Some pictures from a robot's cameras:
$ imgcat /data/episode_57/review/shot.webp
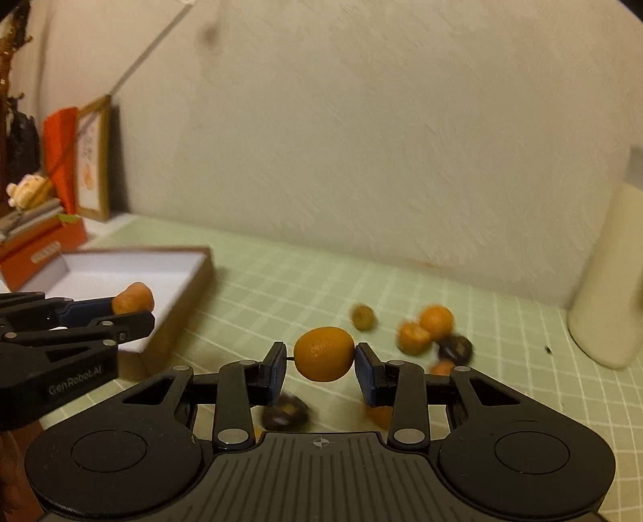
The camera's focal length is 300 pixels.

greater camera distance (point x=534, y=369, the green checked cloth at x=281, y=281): green checked cloth at x=281, y=281
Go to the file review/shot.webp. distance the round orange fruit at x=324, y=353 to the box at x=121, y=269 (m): 0.43
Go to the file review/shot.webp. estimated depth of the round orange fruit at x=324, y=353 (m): 0.13
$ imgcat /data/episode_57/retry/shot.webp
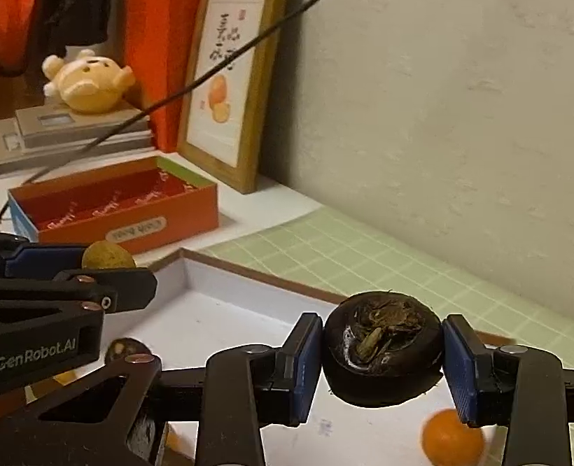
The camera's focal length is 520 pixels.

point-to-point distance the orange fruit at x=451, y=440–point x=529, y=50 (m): 0.38
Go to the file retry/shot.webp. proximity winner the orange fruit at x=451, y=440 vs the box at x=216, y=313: orange fruit
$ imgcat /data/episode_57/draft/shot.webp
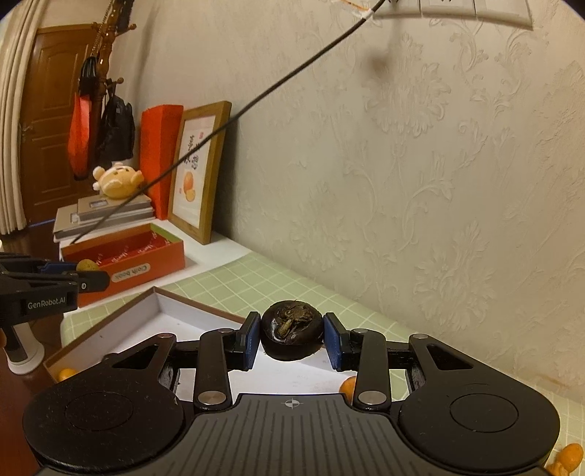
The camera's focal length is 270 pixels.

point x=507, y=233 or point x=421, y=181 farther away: point x=421, y=181
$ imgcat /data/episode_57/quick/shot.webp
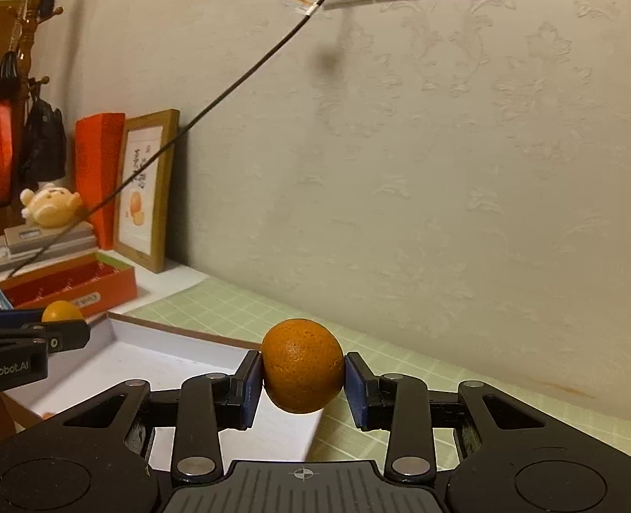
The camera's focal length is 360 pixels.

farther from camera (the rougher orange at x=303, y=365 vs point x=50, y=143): point x=50, y=143
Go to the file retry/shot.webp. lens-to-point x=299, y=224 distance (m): 0.67
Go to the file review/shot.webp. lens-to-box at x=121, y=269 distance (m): 0.41
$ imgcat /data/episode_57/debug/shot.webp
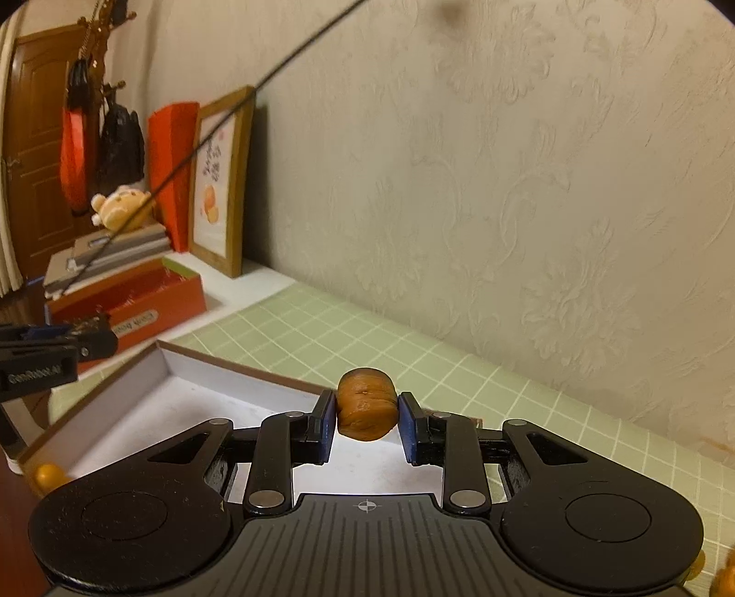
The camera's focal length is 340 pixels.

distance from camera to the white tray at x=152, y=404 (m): 0.30
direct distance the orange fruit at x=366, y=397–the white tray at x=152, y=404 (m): 0.28
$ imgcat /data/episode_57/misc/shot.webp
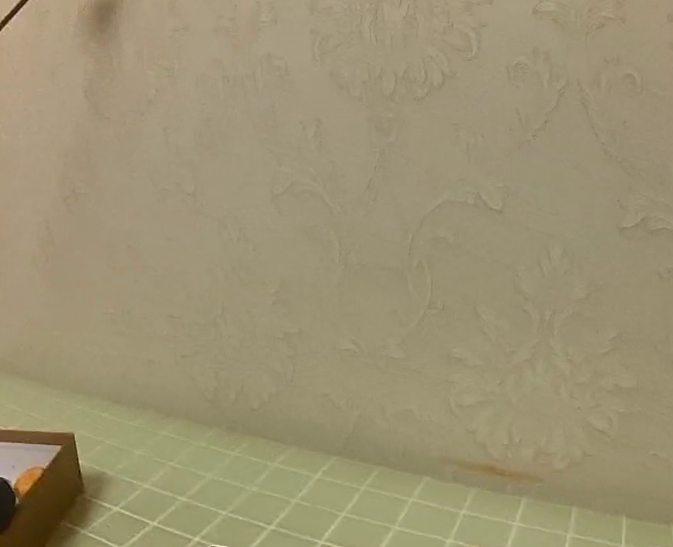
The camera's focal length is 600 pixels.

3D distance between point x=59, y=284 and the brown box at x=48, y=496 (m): 0.32
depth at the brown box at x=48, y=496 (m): 0.36
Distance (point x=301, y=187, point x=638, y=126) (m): 0.26
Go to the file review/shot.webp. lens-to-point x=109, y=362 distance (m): 0.11
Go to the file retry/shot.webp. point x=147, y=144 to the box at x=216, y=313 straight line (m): 0.59
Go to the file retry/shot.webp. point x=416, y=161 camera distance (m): 0.62
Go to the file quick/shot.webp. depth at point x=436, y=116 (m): 0.42
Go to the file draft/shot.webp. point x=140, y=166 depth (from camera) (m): 0.85
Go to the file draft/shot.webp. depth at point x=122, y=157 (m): 1.04
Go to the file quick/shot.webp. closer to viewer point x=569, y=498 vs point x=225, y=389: point x=569, y=498
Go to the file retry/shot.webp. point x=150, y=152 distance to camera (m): 0.99
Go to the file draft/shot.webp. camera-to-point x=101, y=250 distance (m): 0.51
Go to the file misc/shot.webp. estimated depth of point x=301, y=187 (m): 0.48
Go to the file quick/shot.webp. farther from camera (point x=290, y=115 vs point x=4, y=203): point x=4, y=203
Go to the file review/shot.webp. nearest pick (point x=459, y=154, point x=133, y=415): point x=133, y=415
